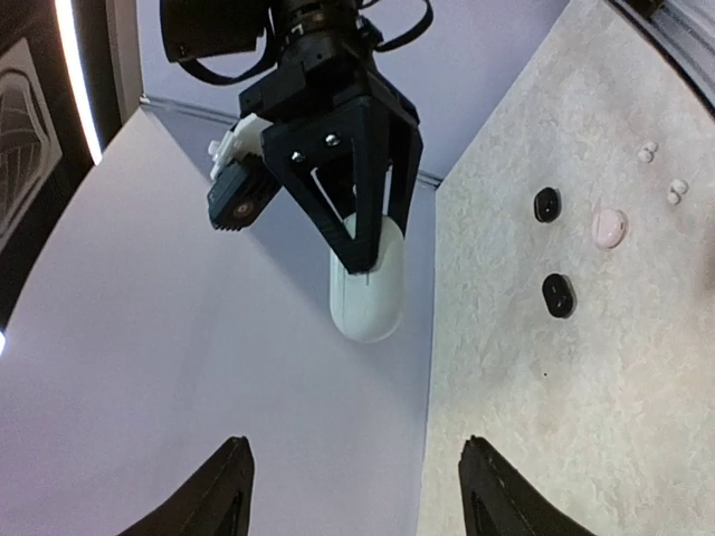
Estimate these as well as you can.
Check whether the distance from the camera to the surface at (208, 26) is below 4.7 inches. (yes/no) -> No
How much greater is the camera distance to the surface at (76, 72) than to the surface at (378, 213)? In inches, please. Roughly is fine. Leave out the unit. -> 63
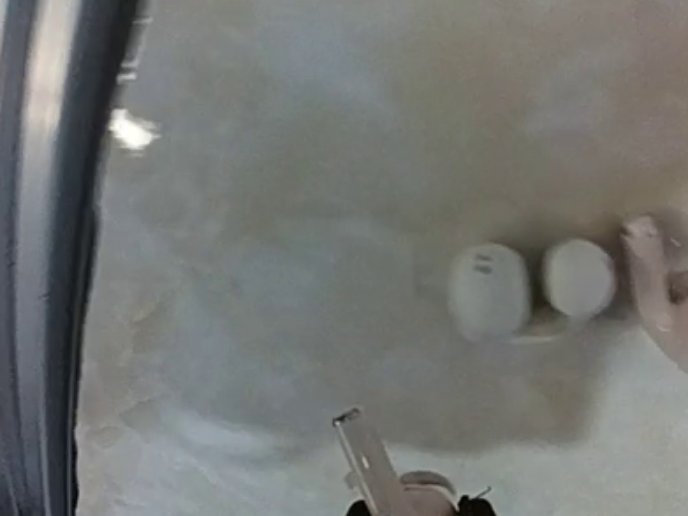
Check whether the distance from the camera to the surface at (428, 62) is below 9 inches. (yes/no) -> Yes
